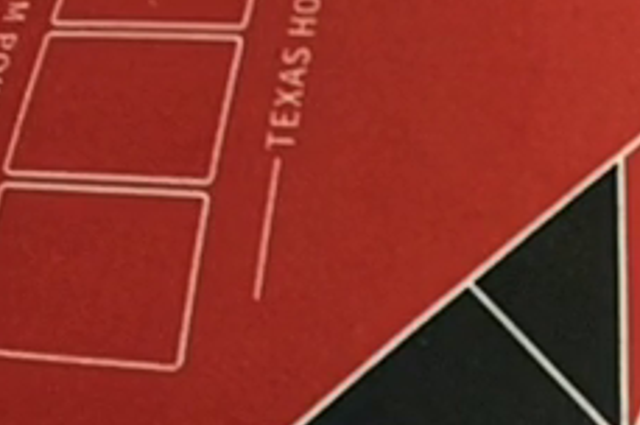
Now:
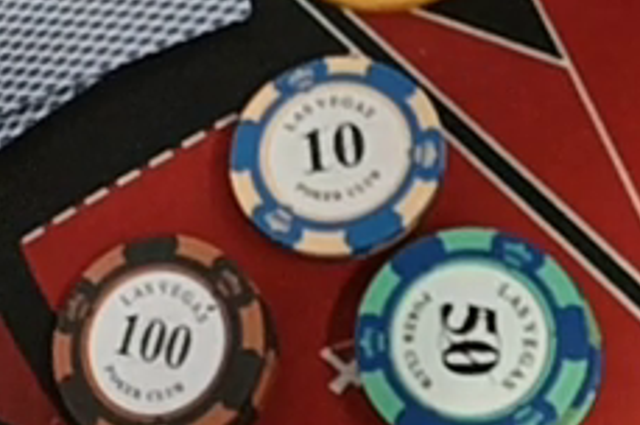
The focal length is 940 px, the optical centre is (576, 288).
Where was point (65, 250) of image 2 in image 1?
out of view
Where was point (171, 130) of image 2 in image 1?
out of view
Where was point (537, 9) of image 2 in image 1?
out of view
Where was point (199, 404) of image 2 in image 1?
out of view
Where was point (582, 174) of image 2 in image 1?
out of view
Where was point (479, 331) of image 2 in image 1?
out of view
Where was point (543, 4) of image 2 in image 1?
out of view
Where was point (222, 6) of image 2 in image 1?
out of view
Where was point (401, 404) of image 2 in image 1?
out of view
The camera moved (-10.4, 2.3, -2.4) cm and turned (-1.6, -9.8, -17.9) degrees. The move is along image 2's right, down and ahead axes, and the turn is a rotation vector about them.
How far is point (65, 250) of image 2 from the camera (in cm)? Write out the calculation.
Same point in image 1: out of view, so can't triangulate
Depth by eye: about 16.5 cm
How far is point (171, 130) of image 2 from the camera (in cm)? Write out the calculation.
Same point in image 1: out of view, so can't triangulate
Depth by eye: about 17.4 cm
